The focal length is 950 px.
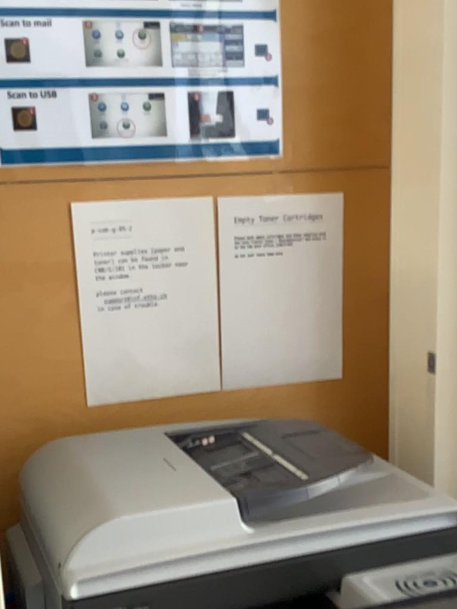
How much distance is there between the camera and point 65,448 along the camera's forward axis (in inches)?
46.2

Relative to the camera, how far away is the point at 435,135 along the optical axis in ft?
4.35

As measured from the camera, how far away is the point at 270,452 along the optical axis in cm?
116

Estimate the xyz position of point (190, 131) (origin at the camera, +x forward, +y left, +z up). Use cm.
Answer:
(140, 6, 25)

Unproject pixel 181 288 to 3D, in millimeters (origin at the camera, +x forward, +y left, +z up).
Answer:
(1425, 71, 24)

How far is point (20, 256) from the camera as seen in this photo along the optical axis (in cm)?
134

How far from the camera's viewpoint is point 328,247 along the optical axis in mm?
1495

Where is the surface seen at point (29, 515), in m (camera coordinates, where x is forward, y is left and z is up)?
(1.10, 0.23, -0.25)

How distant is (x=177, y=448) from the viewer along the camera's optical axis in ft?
3.89

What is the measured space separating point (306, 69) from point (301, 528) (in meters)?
0.73

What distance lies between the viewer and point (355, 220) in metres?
1.47

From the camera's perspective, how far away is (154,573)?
3.18ft

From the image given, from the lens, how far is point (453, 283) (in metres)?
1.30
